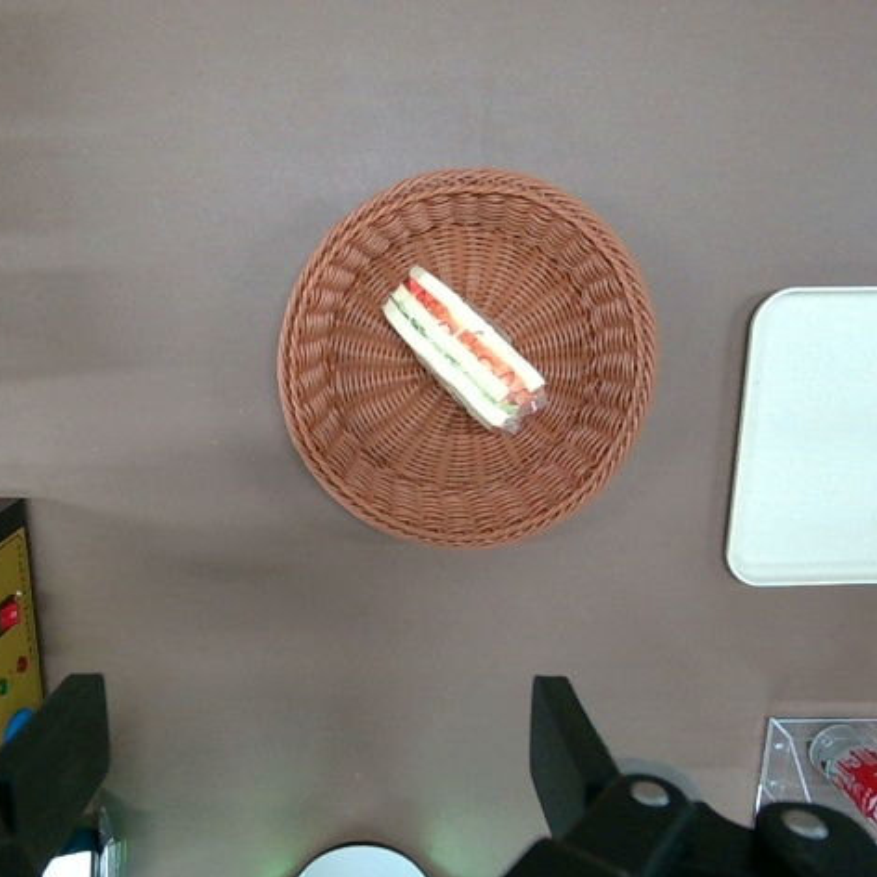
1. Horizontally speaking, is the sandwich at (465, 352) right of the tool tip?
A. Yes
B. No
A
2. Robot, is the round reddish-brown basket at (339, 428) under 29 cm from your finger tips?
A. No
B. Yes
A
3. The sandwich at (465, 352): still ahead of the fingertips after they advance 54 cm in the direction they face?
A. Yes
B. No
B
